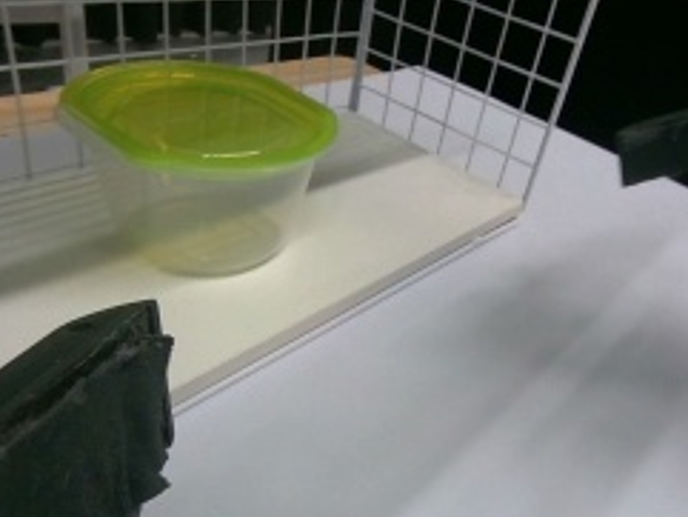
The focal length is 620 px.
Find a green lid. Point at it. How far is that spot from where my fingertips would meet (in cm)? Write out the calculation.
Where the fingertips would meet: at (467, 347), depth ≈ 11.4 cm
Green lid: at (198, 164), depth ≈ 22.2 cm
Forward = object depth − fingertip depth = 22.2 − 11.4 = 10.8 cm
Right of the fingertips ≈ -8.7 cm
Down from the fingertips ≈ -5.8 cm
Total distance = √(forward² + right² + down²) = √(10.8² + (-8.7)² + (-5.8)²) = 15.0 cm
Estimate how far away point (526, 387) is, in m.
0.280
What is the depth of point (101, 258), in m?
0.263
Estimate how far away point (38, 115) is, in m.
0.388
